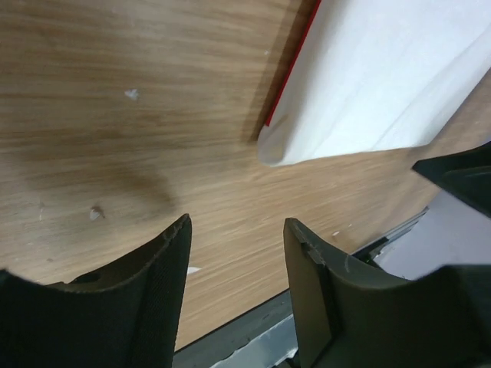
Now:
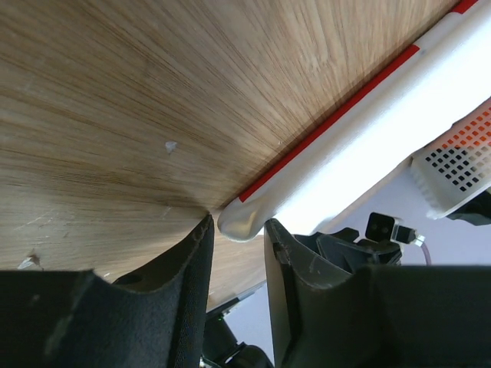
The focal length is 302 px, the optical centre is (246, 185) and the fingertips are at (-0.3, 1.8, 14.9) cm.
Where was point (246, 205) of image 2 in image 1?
[274, 129]
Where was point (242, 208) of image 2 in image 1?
[271, 132]
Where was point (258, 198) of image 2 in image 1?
[283, 118]
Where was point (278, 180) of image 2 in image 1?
[290, 90]
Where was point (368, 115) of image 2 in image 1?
out of view
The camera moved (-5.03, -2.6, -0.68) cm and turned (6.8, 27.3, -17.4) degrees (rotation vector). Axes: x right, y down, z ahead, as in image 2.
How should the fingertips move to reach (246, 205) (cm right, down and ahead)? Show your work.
Match in image 1: (274, 129)
Lens distortion: small
With the camera's turn undone = (274, 129) rotated by (-6.8, -27.3, 17.4) degrees = (138, 152)
Parallax in x = 138 - 246 = -108 px
Pixels from centre = 138 - 246 = -108 px
Depth = (focal length * move right - pixels from centre * move ahead) / parallax = (302 * (-5.03) - (-108) * (-0.68)) / (-108) = (-1519.06 - 73.44) / (-108) = -1592.5 / (-108) = 14.7 cm
Right of the camera = (x - centre x) * depth / focal length = (246 - 246) * 14.7 / 302 = 0.0 cm
Down from the camera = (y - centre y) * depth / focal length = (205 - 185) * 14.7 / 302 = 1.0 cm
From the fingertips = (right, down, depth) - fingertips = (0.0, 1.0, 14.7) - (-0.3, 1.8, 14.9) = (0.3, -0.8, -0.2) cm
Between the fingers? yes
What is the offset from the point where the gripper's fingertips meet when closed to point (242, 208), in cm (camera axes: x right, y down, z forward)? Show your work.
Match in image 1: (271, 132)
Lens distortion: small
With the camera's turn undone = (271, 132) rotated by (-6.8, -27.3, 17.4) degrees = (134, 154)
Parallax in x = 134 - 242 = -108 px
Pixels from centre = 134 - 246 = -112 px
Depth = (focal length * move right - pixels from centre * move ahead) / parallax = (302 * (-5.03) - (-112) * (-0.68)) / (-108) = (-1519.06 - 76.16) / (-108) = -1595.22 / (-108) = 14.8 cm
Right of the camera = (x - centre x) * depth / focal length = (242 - 246) * 14.8 / 302 = -0.2 cm
Down from the camera = (y - centre y) * depth / focal length = (208 - 185) * 14.8 / 302 = 1.1 cm
From the fingertips = (right, down, depth) - fingertips = (-0.2, 1.1, 14.8) - (-0.3, 1.8, 14.9) = (0.1, -0.7, -0.1) cm
Between the fingers? yes
